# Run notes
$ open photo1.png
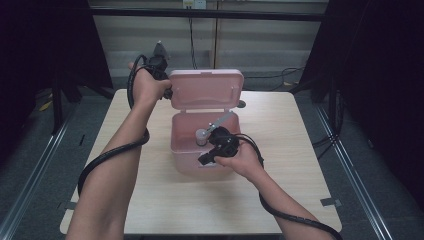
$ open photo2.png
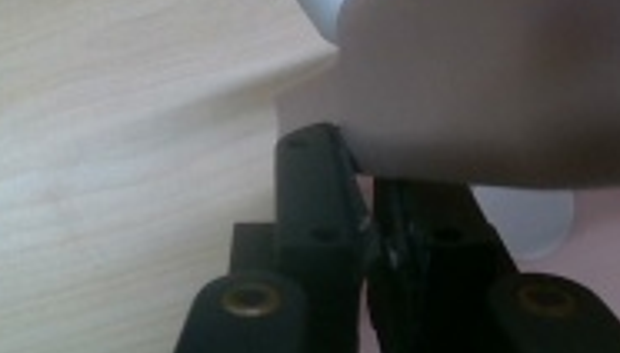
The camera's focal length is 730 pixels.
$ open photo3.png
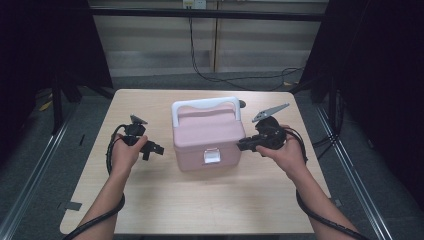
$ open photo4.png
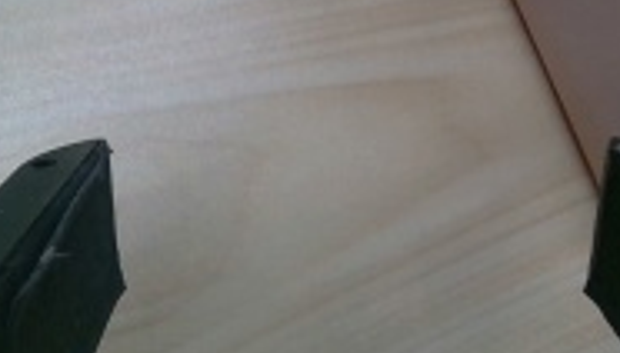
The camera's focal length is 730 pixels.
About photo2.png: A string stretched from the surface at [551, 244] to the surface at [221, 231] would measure 0.146 m.
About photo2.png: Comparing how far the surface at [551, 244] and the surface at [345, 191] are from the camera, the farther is the surface at [551, 244].
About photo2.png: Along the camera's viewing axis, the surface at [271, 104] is 0.317 m out.
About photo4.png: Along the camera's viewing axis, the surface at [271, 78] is 0.148 m out.
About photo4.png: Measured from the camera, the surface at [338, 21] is 0.154 m away.
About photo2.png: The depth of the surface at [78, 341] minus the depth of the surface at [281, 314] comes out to 0.223 m.
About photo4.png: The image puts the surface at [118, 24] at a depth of 0.138 m.
